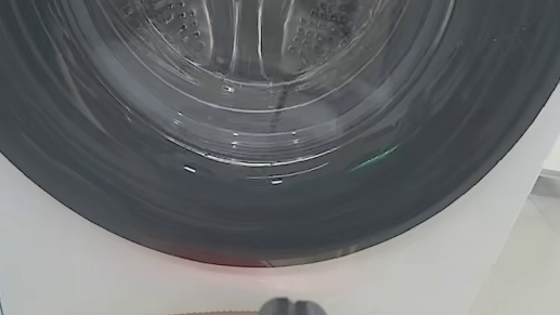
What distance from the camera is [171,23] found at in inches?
17.09

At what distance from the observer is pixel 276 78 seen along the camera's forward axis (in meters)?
0.455

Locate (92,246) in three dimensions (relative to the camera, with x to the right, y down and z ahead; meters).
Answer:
(-0.170, 0.082, 0.482)

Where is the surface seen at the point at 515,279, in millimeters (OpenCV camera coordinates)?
(410, 213, 886)

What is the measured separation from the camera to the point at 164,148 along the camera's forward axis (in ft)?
1.421

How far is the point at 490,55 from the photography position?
387 mm

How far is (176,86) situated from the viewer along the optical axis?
1.484 feet

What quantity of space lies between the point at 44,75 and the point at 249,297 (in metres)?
0.273

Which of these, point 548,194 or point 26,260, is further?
point 548,194

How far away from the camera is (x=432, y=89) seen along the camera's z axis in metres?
0.408

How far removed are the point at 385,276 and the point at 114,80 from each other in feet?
1.020

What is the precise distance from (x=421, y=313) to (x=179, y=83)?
0.344 metres

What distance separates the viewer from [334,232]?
1.448ft

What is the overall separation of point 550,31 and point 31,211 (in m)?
0.433

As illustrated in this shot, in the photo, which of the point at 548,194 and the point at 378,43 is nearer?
the point at 378,43

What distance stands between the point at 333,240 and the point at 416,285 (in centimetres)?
14.4

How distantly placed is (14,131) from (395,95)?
29.2 centimetres

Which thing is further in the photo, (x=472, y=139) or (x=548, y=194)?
(x=548, y=194)

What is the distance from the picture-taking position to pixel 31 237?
18.69 inches

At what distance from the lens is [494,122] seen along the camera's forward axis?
401mm

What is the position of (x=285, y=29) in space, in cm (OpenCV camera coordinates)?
(0.5, -10.0, 44.0)
